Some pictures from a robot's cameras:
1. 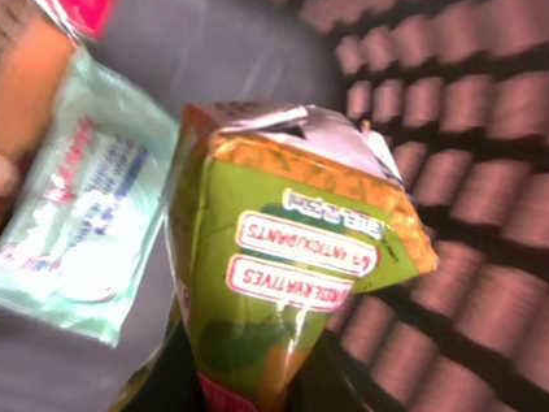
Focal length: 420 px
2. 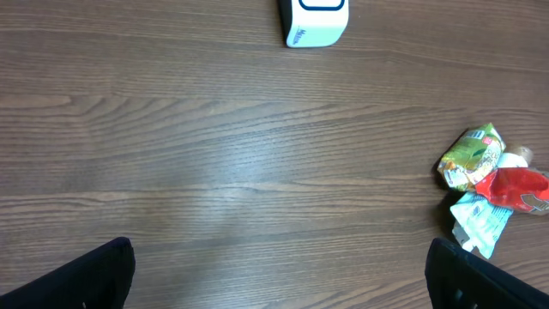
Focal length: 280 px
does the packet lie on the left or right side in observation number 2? right
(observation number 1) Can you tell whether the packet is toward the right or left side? left
